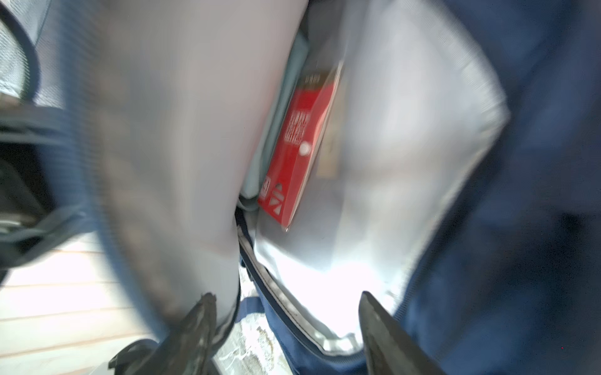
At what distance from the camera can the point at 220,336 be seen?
0.425 feet

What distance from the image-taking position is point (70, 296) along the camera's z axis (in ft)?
1.717

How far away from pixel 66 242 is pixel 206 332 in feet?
0.251

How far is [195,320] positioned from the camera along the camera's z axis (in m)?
0.076

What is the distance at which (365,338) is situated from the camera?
0.287ft

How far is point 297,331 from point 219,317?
0.312 feet

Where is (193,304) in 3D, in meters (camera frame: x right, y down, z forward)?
(-0.055, 0.068, 0.126)

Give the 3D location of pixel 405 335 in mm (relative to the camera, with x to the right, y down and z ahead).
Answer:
(38, 46, 67)

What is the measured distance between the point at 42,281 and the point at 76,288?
0.067 metres

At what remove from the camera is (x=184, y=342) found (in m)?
0.067

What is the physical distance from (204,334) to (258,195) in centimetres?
20.6

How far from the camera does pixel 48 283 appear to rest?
0.499 metres

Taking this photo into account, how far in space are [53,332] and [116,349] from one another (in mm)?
155

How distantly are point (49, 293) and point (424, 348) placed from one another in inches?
30.01

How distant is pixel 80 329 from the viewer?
0.537 meters

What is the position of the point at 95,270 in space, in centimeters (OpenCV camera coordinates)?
(-50.3, 21.6, 55.3)

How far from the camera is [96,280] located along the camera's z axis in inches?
21.90

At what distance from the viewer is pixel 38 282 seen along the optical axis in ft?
1.599
